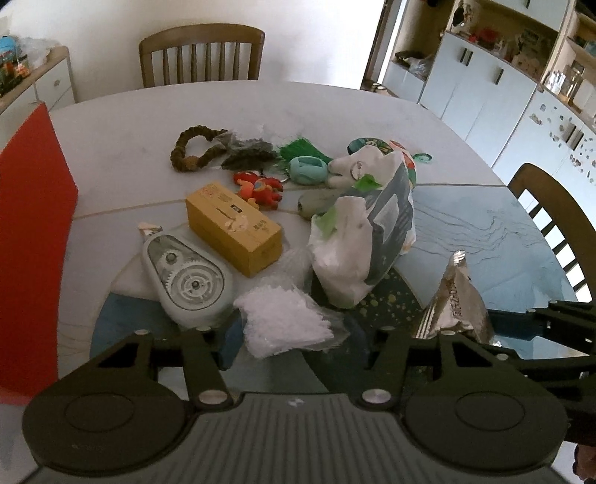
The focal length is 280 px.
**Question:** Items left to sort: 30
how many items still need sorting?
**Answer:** There are 30 items left to sort.

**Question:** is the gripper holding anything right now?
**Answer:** It doesn't appear to be gripping anything; its jaws look open.

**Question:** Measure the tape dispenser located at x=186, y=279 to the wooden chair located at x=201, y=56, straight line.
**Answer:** About 99.6 cm, straight-line.

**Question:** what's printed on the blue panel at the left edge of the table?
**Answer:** That panel is red, and looks plain.

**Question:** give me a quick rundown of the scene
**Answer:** A round table in a home has a pile of small items on it, including a yellow box, crumpled bags and a braided brown ring. Wooden chairs stand around it, with white cabinets in the background. A black gripper is at the bottom of the frame and a red panel is at the left.

